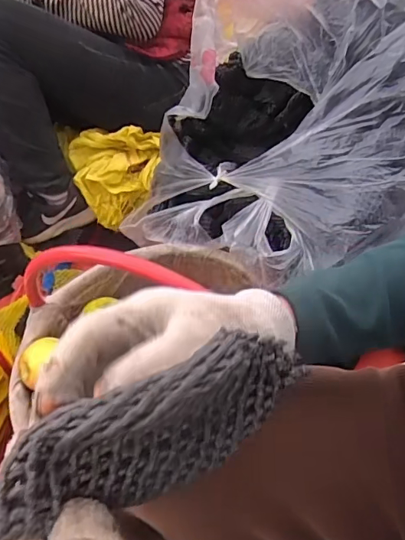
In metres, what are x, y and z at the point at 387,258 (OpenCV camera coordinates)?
(0.138, -0.009, 0.342)

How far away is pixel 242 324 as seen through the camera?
0.250 m

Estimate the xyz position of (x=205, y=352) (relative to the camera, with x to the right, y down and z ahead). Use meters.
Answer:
(0.001, 0.030, 0.177)

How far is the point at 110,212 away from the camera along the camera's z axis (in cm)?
96.1

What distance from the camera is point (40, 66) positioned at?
0.873 m

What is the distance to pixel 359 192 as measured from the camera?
22.59 inches

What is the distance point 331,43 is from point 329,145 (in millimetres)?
135

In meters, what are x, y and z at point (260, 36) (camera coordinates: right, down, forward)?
(0.084, -0.339, 0.655)

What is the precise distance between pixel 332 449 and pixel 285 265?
0.310 metres

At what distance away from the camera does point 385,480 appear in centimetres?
33.2

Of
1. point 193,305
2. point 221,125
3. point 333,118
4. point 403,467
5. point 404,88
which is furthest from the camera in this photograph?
point 221,125

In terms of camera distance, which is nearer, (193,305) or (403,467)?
(193,305)

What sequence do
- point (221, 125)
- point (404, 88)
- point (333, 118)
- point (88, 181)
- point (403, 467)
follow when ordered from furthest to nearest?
point (88, 181) → point (221, 125) → point (333, 118) → point (404, 88) → point (403, 467)

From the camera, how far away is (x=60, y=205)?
1.011 m

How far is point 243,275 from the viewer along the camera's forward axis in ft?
2.424

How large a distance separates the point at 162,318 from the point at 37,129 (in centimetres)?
78.1

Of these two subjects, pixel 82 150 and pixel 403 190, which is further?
pixel 82 150

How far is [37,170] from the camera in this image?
94.9 centimetres

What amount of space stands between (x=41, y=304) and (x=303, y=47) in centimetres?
53.3

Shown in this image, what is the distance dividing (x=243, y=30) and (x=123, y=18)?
1.114 feet

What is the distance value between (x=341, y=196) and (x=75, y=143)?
2.010 ft

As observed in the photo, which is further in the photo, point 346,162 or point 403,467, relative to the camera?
point 346,162

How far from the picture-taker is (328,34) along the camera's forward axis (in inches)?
23.37
